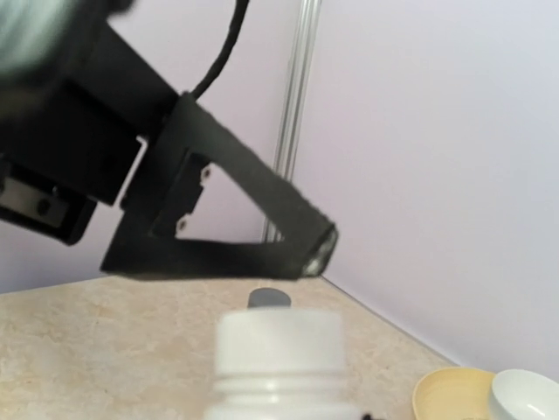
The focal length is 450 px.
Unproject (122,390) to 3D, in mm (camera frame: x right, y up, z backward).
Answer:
(-177, -209, -482)

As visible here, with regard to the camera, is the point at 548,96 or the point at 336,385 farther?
the point at 548,96

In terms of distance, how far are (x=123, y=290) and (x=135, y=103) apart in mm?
606

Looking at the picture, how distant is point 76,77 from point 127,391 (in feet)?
1.50

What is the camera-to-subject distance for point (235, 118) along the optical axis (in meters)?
0.83

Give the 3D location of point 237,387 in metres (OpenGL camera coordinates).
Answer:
(-0.007, -0.032, -0.078)

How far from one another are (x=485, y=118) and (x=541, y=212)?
154mm

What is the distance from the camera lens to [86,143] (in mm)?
133

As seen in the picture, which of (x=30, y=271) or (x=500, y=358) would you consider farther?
(x=30, y=271)

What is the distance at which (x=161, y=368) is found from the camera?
20.88 inches

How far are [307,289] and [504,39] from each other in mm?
516

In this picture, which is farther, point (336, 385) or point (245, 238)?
point (245, 238)

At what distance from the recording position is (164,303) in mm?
673

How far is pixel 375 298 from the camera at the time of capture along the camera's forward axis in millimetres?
784

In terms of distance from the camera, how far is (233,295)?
72.9 centimetres

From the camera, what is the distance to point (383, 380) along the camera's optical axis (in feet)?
1.88

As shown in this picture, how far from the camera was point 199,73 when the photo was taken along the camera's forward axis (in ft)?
2.46

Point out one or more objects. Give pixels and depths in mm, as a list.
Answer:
- bottle (279, 359): 78 mm
- tan plate (441, 395): 541 mm
